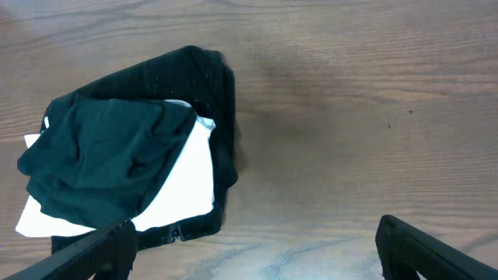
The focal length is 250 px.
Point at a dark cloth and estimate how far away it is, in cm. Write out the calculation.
Pixel: (97, 162)
Endpoints: (66, 219), (129, 100)
Size in pixels = √((129 - 66)² + (219 - 100)²) = 135 px
True size ≈ 13.3 cm
Distance = focal length · true size / size in pixels = 250 · 13.3 / 135 = 24.6 cm
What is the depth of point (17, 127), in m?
0.445
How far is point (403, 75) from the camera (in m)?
0.375
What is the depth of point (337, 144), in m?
0.357
